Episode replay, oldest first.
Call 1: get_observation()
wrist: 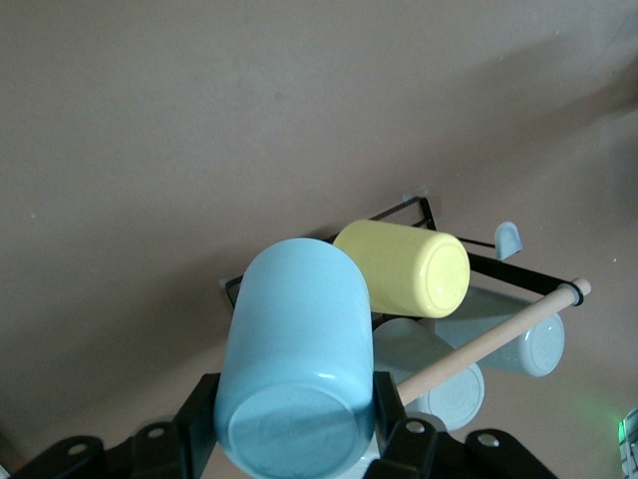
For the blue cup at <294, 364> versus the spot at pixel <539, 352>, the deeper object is the spot at pixel <539, 352>.
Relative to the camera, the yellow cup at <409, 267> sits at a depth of 25.4 cm.
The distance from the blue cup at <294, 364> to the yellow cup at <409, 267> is 14.9 cm.
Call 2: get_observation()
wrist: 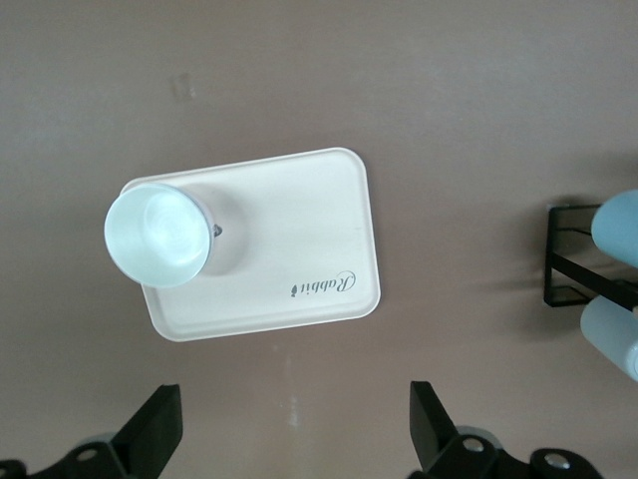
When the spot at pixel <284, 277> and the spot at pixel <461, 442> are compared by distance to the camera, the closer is the spot at pixel <461, 442>.
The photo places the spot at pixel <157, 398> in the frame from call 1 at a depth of 36.9 cm.
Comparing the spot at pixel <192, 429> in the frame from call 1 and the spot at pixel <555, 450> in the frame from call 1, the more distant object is the spot at pixel <555, 450> in the frame from call 1.
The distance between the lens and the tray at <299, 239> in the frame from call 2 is 49.5 cm.
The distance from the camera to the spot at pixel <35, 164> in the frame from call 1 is 30.5 cm.
